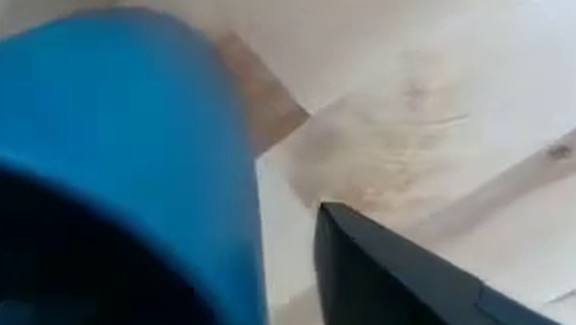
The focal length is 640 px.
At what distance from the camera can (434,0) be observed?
0.167 m

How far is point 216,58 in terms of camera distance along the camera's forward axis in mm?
168

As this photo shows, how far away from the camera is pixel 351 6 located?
16.7 centimetres

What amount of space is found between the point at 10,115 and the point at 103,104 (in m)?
0.017

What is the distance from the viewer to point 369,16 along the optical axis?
16.8 cm

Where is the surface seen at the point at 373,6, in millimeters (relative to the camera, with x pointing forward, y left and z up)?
(167, -21, 40)

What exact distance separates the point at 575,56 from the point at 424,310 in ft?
0.403

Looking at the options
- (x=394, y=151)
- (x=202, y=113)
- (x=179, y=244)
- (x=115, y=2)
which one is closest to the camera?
(x=179, y=244)

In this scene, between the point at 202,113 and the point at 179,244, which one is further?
the point at 202,113

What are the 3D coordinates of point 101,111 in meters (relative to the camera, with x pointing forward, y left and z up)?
(0.087, 0.026, 0.007)

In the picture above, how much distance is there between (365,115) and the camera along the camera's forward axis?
0.181 metres

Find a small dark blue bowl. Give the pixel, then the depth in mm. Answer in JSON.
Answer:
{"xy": [24, 141], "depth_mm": 69}

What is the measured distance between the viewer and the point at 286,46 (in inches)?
6.75

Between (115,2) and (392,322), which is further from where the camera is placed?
(115,2)

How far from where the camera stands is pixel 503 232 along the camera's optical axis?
19.9cm

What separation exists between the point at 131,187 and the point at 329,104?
0.112 metres

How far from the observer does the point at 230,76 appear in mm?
172

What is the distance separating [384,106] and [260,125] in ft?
0.111
